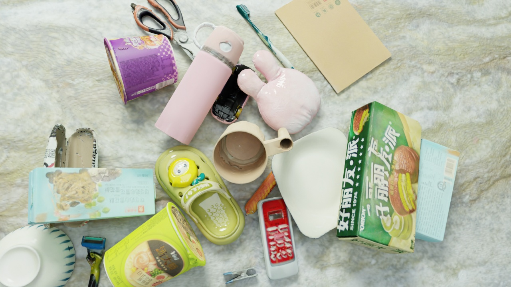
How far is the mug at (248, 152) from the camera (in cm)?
59.5
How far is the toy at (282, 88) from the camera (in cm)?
65.6
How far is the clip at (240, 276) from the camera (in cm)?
60.6
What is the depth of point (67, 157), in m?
0.547
